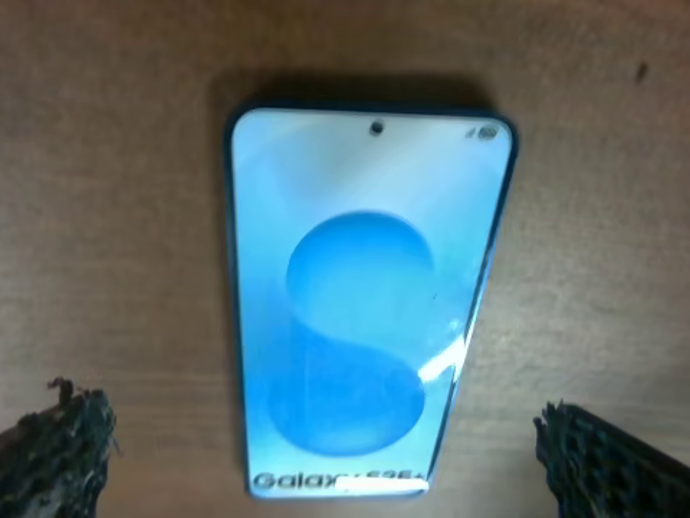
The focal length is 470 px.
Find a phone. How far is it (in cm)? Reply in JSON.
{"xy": [368, 184], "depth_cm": 12.6}
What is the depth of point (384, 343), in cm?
15.4
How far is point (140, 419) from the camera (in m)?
0.173
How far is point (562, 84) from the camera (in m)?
0.126
